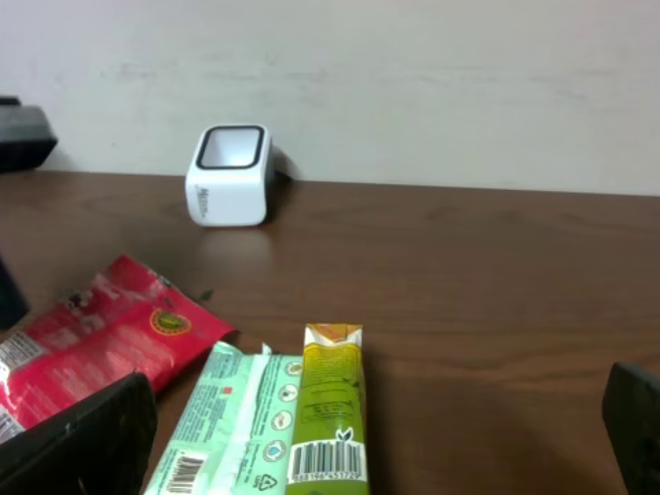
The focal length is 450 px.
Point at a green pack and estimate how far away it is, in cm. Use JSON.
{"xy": [224, 458], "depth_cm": 24.2}
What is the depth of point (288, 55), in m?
0.55
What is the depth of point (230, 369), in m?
0.29
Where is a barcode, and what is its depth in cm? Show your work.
Position in the image: (330, 459)
Endpoints: (291, 462), (365, 459)
Apparent size = √((365 - 291)² + (462 - 459)²) = 74 px
Real size ≈ 3.5 cm
Distance = focal length · real size / apparent size = 450 · 3.5 / 74 = 21.3 cm
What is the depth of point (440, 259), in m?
0.45
